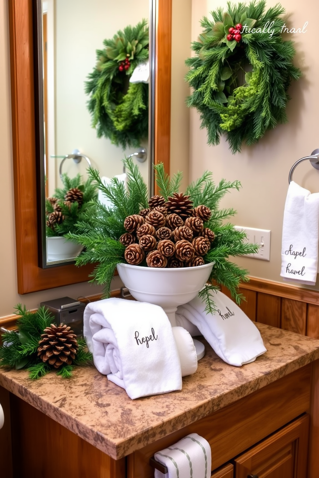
<question>Does the folded white towel @ (x=133, y=346) have a width larger than 0.1 m? (yes/no)</question>
<answer>yes</answer>
<question>Measured side to side, is the pine cone @ (x=58, y=345) larger than 0.042 m? (yes/no)</question>
<answer>yes</answer>
